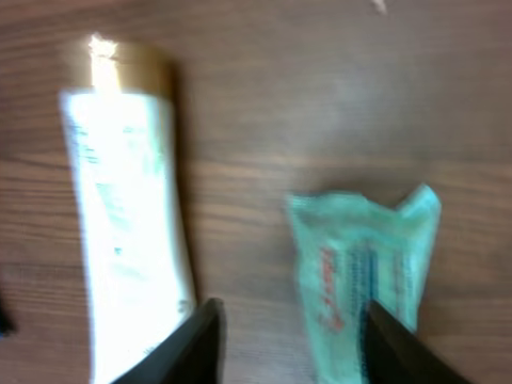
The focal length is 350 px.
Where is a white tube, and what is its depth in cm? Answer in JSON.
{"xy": [116, 107], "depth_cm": 17.4}
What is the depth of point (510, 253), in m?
0.20
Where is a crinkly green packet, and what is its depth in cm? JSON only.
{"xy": [363, 241], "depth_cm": 18.2}
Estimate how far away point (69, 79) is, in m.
0.22
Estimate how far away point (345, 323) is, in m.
0.18
